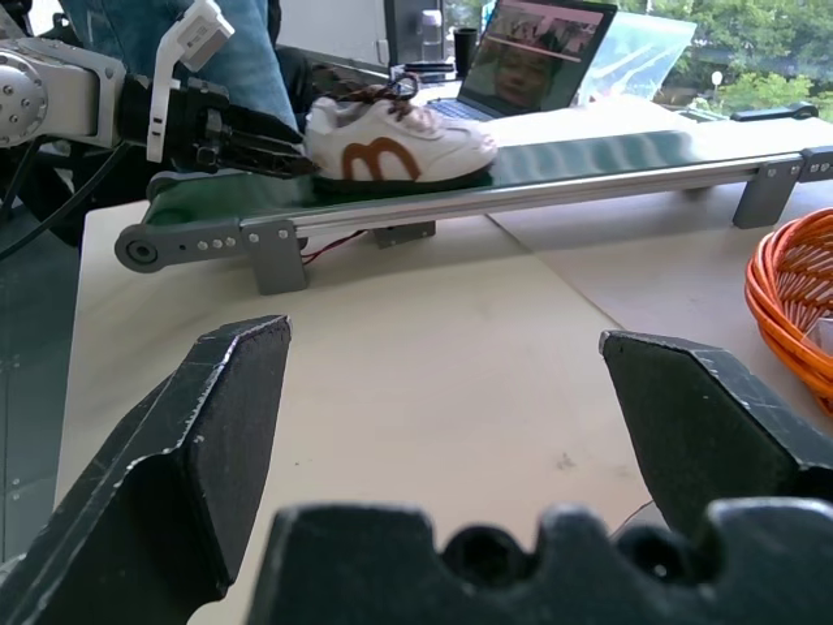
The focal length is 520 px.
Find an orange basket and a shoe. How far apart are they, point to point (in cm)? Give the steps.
Orange basket: pixel (790, 266), depth ≈ 35.1 cm
Shoe: pixel (371, 142), depth ≈ 38.9 cm
Difference across the image ≈ 30.5 cm
Depth difference = 38.9 - 35.1 = 3.8 cm
Straight-line distance = sqrt(difference across the image^2 + depth difference^2) = sqrt(30.5^2 + 3.8^2) = 30.7 cm
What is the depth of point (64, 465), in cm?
28.8
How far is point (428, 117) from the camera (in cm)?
39.4
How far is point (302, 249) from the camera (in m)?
0.412
